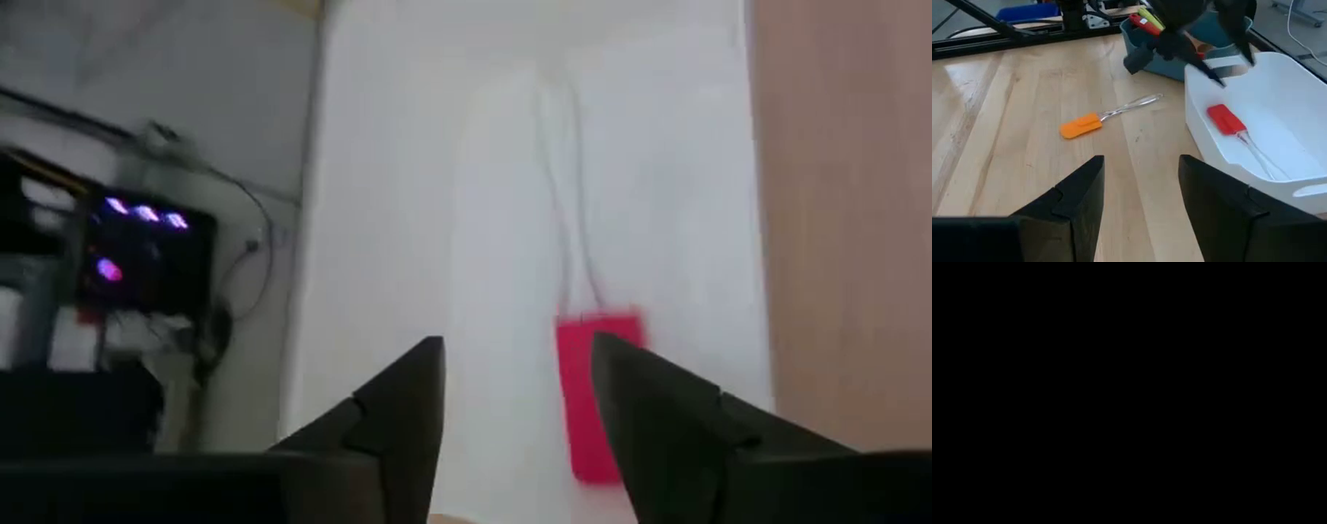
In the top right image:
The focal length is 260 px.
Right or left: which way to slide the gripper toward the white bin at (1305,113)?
Right, as far as I can tell.

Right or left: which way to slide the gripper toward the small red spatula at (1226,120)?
Right, as far as I can tell.

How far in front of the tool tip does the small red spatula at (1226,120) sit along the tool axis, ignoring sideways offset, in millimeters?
Looks like 230 mm.

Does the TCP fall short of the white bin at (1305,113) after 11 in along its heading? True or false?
False.

